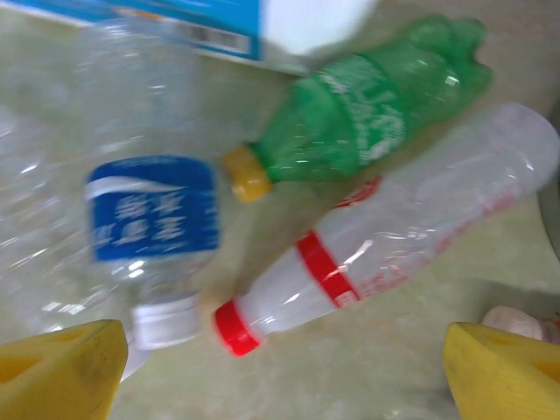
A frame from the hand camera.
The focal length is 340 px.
Operator: Estimate the distance between the camera and the blue label at pixel (x=153, y=211).
A) 0.070 m
B) 0.154 m
C) 0.015 m
D) 0.032 m
Robot: B)
Operator: Which one is farther, camera-wise: the yellow cap at pixel (x=248, y=174) or the surface at (x=21, y=142)?
A) the surface at (x=21, y=142)
B) the yellow cap at pixel (x=248, y=174)
Robot: A)
Operator: The surface at (x=538, y=329) is less than 0.08 m from camera, true?
A) Yes
B) No
Robot: B)
Operator: Tell me if the surface at (x=229, y=387) is nearer to the camera than 0.14 m.
A) No
B) Yes
Robot: A)
Operator: Work out how far the surface at (x=220, y=352) is from the camera's viewpoint.
A) 0.208 m
B) 0.330 m
Robot: A)
Operator: Depth estimate for the surface at (x=265, y=116), please.
A) 0.228 m
B) 0.398 m
Robot: A)
Operator: Range to the surface at (x=371, y=255)?
A) 0.177 m
B) 0.054 m
C) 0.319 m
D) 0.098 m
Robot: A)
Operator: the depth at the surface at (x=316, y=141)?
A) 0.358 m
B) 0.092 m
C) 0.182 m
D) 0.047 m
Robot: C)
